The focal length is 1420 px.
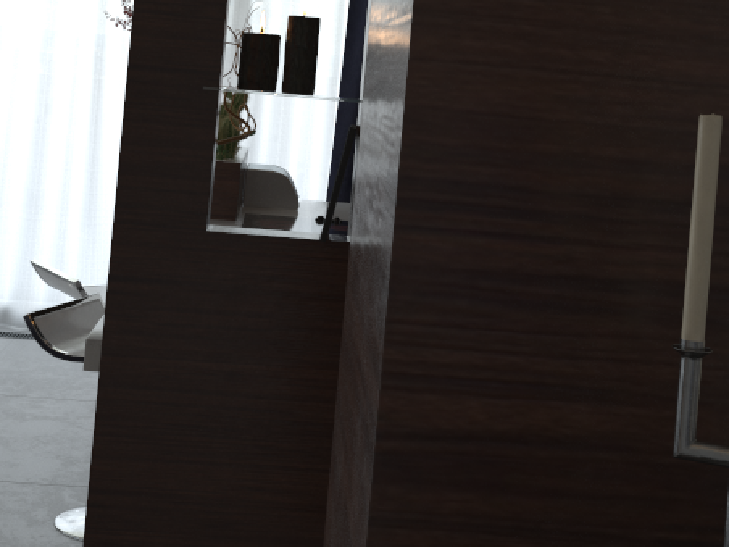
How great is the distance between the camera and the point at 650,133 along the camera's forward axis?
107 centimetres

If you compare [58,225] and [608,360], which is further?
[58,225]

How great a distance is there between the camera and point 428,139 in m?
1.06

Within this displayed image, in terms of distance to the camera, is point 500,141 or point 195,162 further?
point 195,162

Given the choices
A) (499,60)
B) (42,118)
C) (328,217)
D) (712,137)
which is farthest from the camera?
(42,118)

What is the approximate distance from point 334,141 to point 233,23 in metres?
0.73

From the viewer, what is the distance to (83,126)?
22.0ft

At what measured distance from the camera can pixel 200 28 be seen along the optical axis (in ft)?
8.84

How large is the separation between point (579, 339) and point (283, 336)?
1.73 metres

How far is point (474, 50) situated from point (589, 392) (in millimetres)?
270

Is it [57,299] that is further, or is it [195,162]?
[57,299]

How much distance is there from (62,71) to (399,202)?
585cm

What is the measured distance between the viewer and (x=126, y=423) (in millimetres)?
2793

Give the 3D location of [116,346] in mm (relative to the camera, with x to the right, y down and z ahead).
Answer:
(-467, 132, 2772)

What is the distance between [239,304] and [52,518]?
1638mm

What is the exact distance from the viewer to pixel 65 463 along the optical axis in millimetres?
4687

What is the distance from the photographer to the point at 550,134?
3.48 ft

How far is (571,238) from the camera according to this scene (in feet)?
3.52

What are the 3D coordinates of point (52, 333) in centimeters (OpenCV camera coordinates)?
(-70, 13, 330)

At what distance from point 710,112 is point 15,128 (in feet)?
19.4

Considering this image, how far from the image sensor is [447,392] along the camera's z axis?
1085 millimetres

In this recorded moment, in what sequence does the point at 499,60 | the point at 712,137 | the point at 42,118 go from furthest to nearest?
1. the point at 42,118
2. the point at 499,60
3. the point at 712,137

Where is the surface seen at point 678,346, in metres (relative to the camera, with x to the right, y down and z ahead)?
(0.19, 0.04, 0.89)
